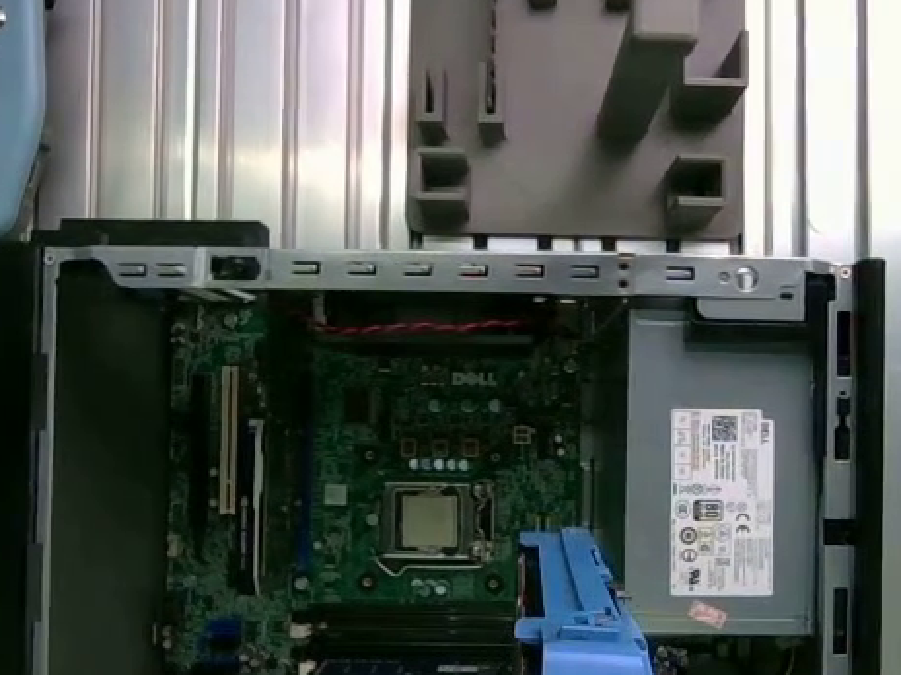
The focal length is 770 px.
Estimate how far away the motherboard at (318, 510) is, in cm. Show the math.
Actual size ≈ 24.1 cm
Endpoints: (170, 506), (578, 519)
Size in pixels = √((578 - 170)² + (519 - 506)²) = 408 px
Depth = focal length · actual size / size in pixels = 770 · 24.1 / 408 = 45.5 cm
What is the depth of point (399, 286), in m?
0.302
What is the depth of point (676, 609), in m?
0.316
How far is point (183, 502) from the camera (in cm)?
45.2
